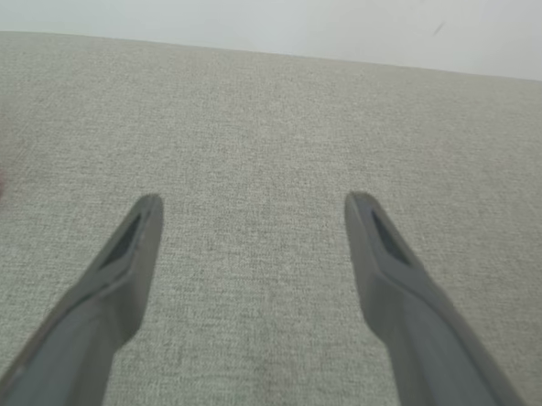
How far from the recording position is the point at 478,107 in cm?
36.0

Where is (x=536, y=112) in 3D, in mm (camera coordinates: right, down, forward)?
(214, -73, 367)

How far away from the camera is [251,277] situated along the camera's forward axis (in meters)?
0.197

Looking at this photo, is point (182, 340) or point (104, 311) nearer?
point (104, 311)

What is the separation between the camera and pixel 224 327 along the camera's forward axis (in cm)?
17.9

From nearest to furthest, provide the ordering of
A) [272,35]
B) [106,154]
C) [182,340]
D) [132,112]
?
1. [182,340]
2. [106,154]
3. [132,112]
4. [272,35]

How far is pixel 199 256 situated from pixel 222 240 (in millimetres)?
14

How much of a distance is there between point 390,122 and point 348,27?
1.042ft

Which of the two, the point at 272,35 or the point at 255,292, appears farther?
the point at 272,35

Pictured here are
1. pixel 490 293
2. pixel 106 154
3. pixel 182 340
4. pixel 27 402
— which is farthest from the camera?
pixel 106 154

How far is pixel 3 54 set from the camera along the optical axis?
13.89 inches

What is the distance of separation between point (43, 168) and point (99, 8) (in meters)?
0.399

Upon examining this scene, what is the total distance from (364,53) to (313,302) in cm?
48.8

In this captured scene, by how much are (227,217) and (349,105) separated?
0.154 meters

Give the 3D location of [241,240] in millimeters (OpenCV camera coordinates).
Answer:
(-15, 18, 211)

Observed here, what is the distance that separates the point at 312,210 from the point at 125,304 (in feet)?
0.514

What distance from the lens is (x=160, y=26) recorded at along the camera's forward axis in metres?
0.565

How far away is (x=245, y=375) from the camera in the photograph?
16.7 centimetres

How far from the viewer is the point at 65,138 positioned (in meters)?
0.258

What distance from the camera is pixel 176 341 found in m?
0.172

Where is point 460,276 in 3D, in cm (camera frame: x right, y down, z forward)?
(8.7, 3.4, 21.2)

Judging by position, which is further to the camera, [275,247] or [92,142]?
[92,142]

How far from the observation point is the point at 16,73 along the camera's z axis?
1.059 feet
